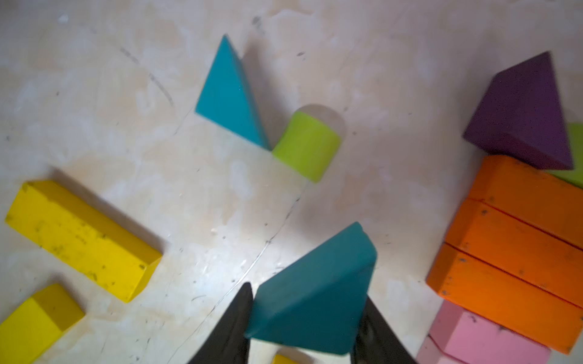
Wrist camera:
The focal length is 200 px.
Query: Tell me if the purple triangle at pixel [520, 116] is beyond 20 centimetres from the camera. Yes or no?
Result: No
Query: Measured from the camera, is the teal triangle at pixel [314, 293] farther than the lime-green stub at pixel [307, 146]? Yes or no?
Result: No
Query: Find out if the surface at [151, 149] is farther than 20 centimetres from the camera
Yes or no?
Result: No
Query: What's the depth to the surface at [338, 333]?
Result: 7.5 centimetres
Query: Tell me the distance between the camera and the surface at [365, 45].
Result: 12.9 centimetres
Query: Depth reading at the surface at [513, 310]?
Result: 12.5 centimetres
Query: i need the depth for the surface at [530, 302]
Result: 12.4 centimetres
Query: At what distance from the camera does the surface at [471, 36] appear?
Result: 12.7 centimetres
